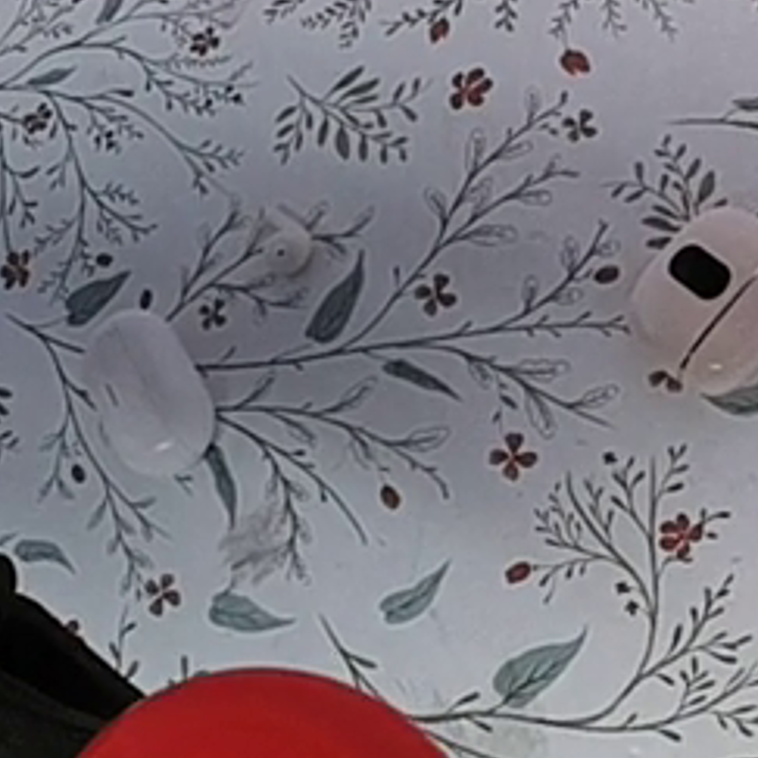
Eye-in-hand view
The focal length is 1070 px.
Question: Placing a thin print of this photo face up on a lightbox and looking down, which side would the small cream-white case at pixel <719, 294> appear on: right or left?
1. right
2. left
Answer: 1.

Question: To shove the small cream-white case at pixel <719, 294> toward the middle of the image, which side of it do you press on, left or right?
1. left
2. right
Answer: 2.

